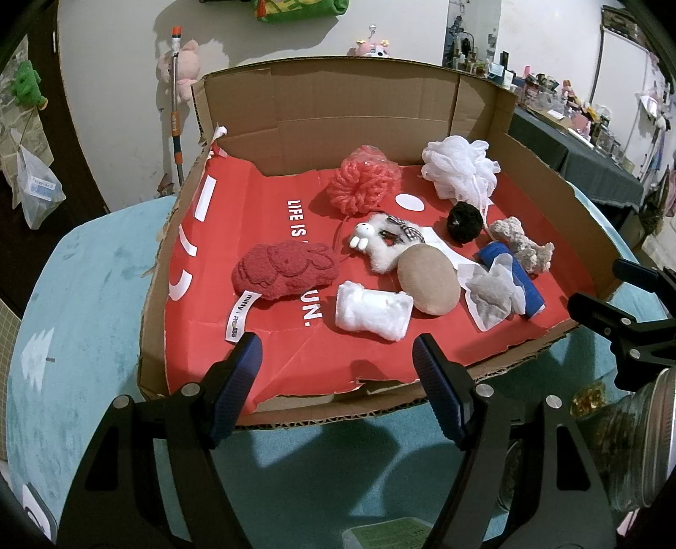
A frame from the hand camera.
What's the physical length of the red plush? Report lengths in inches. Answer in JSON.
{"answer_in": 2.8}
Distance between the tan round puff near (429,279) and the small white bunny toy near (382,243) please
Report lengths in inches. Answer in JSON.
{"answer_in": 1.9}
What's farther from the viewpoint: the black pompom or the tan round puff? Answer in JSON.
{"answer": "black pompom"}
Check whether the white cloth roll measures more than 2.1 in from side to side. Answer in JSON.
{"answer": false}
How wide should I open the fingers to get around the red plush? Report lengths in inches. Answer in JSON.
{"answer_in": 1.4}
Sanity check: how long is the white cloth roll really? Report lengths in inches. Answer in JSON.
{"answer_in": 1.8}
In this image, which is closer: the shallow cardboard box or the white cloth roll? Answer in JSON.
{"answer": "white cloth roll"}
